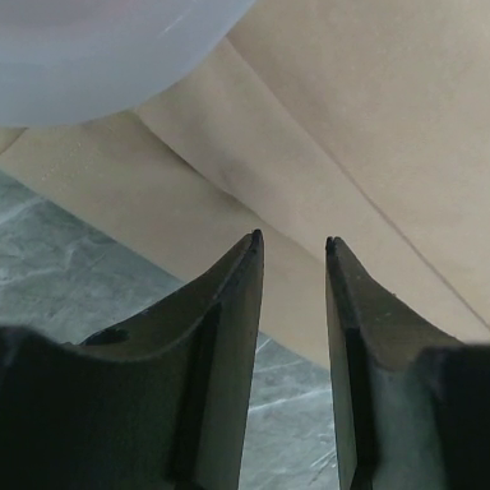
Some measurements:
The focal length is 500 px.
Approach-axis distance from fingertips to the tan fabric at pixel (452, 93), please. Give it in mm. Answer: 124 millimeters.
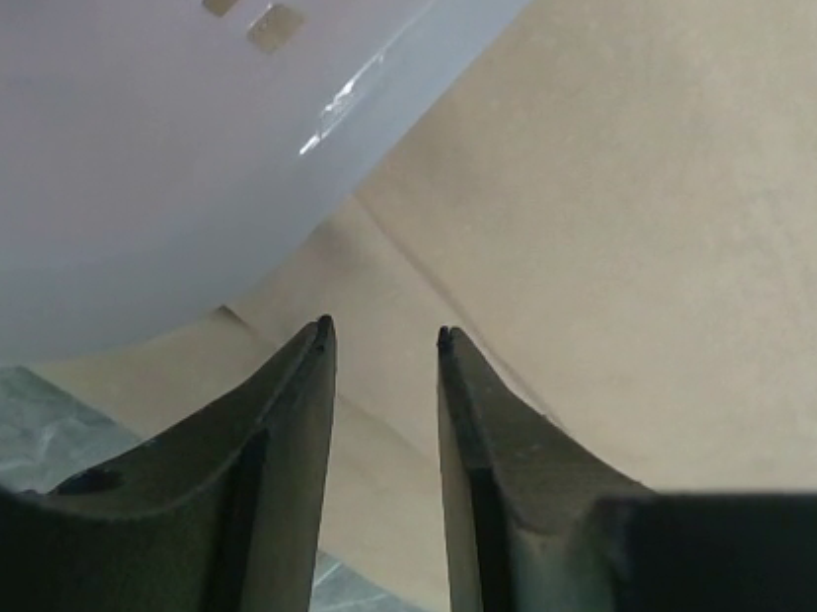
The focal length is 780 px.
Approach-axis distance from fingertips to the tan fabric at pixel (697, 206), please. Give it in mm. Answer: 116 millimeters.
